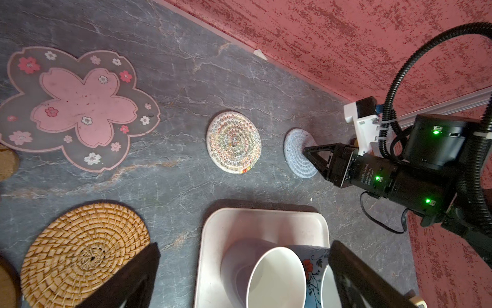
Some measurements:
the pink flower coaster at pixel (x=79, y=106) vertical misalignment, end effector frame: 40 millimeters up.
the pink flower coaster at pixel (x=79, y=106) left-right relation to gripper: Left.
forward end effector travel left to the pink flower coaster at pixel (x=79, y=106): 154 millimeters.
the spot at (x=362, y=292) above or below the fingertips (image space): Below.
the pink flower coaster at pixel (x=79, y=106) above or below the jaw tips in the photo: Above.
